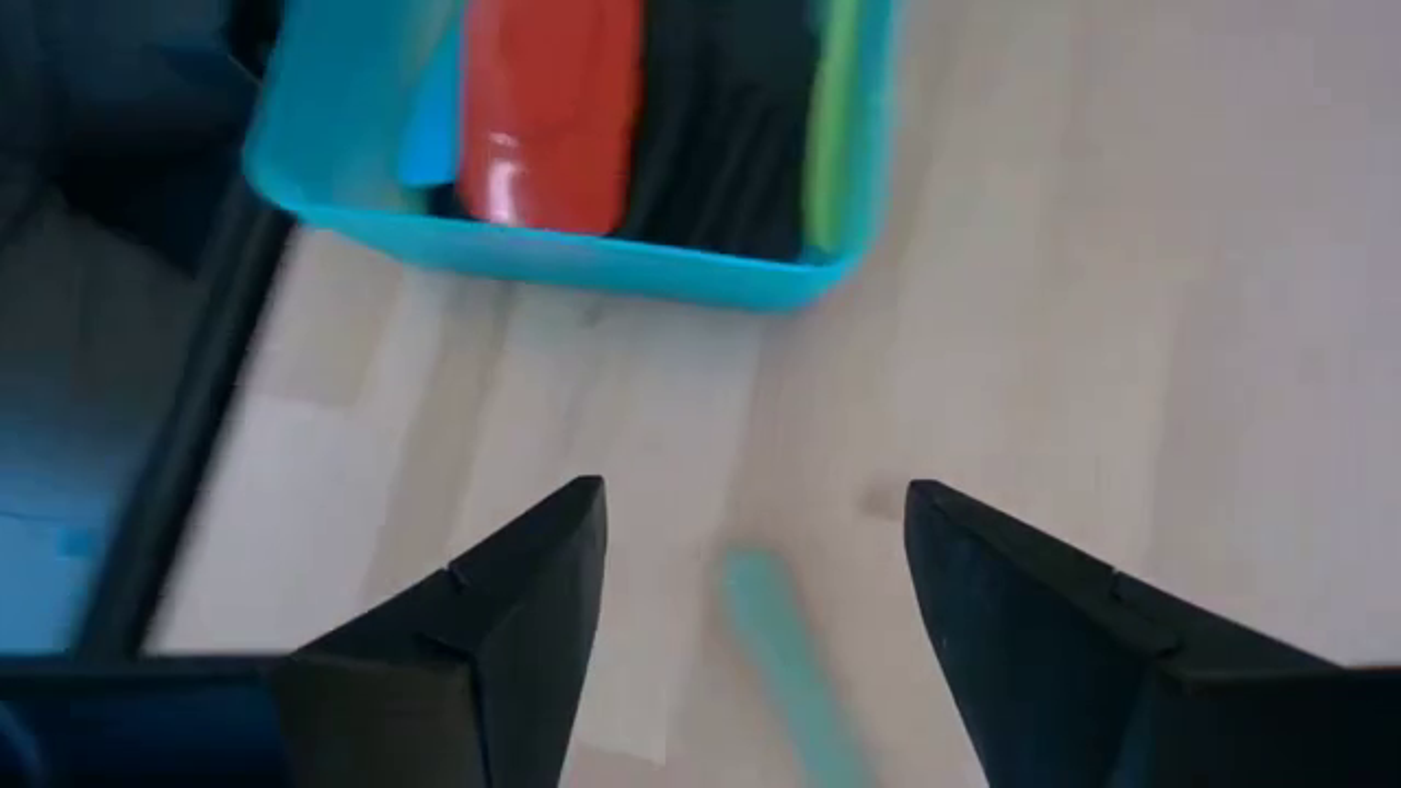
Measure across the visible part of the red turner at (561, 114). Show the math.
Actual size ≈ 6.0 cm
Opposite edges: (462, 108), (637, 119)
Apparent size = √((637 − 462)² + (119 − 108)²) = 175 px
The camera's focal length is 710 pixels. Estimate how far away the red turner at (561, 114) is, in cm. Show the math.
Depth = focal length × actual size ÷ apparent size = 710 × 6.0 ÷ 175 = 24.3 cm
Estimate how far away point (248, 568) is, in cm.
25.5
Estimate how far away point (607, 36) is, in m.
0.244
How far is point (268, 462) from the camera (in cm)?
26.2
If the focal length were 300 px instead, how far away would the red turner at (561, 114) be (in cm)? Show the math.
Depth = focal length × actual size ÷ apparent size = 300 × 6.0 ÷ 175 = 10.3 cm
